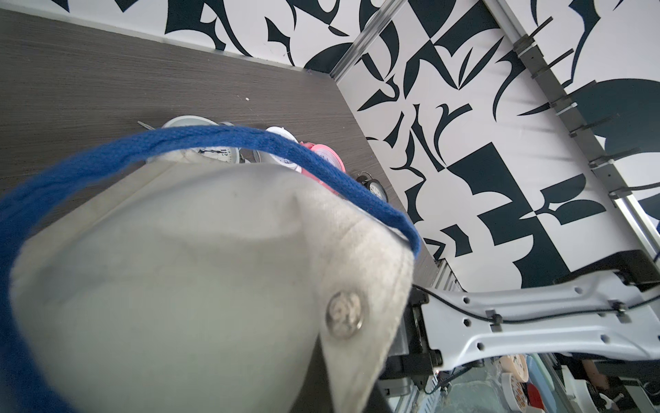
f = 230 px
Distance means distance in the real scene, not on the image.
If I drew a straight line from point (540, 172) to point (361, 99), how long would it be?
568 mm

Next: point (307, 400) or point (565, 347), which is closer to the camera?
Point (307, 400)

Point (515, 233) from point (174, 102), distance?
862 mm

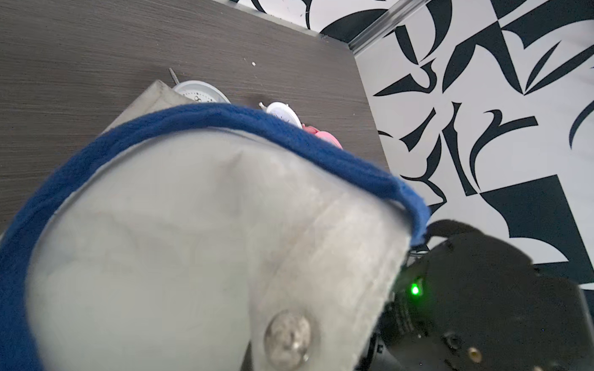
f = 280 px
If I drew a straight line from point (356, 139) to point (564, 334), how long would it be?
635 mm

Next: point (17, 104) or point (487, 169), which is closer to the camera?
Point (17, 104)

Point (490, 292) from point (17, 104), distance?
406 mm

